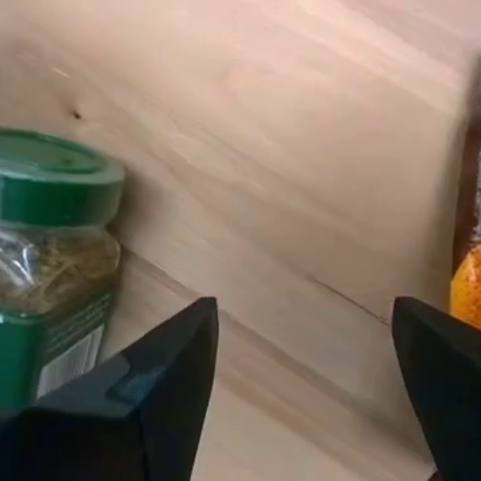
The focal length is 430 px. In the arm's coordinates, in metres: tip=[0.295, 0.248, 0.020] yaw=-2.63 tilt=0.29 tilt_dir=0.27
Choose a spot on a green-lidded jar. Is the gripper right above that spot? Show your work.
Green-lidded jar: at (10, 273)
Going straight down, the gripper lands at: (330, 274)
Offset right in the image ≈ -0.077 m
Offset up in the image ≈ 0.009 m
Image right, in the arm's axes = (cos(yaw), sin(yaw)) = (cos(-2.63), sin(-2.63)) = (-0.872, -0.490)
Image up, in the arm's axes = (-sin(yaw), cos(yaw)) = (0.490, -0.872)
Move = offset right × image right + offset up × image up = -0.077 × (-0.872, -0.490) + 0.009 × (0.490, -0.872) = (0.072, 0.030) m
Target = tip + move = (0.295, 0.248) + (0.072, 0.030) = (0.367, 0.278) m
Length of the move = √(0.072² + 0.030²) = 0.078 m
Lined up (within 0.02 m)? 0.078 ≥ 0.02, so no
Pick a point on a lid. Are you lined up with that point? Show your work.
Lid: at (19, 175)
Going straight down, the gripper lands at: (330, 274)
Offset right in the image ≈ -0.070 m
Offset up in the image ≈ 0.035 m
Image right, in the arm's axes = (cos(yaw), sin(yaw)) = (cos(-2.63), sin(-2.63)) = (-0.872, -0.490)
Image up, in the arm's axes = (-sin(yaw), cos(yaw)) = (0.490, -0.872)
Move = offset right × image right + offset up × image up = -0.070 × (-0.872, -0.490) + 0.035 × (0.490, -0.872) = (0.078, 0.004) m
Target = tip + move = (0.295, 0.248) + (0.078, 0.004) = (0.373, 0.252) m
Length of the move = √(0.078² + 0.004²) = 0.078 m
Lined up (within 0.02 m)? 0.078 ≥ 0.02, so no
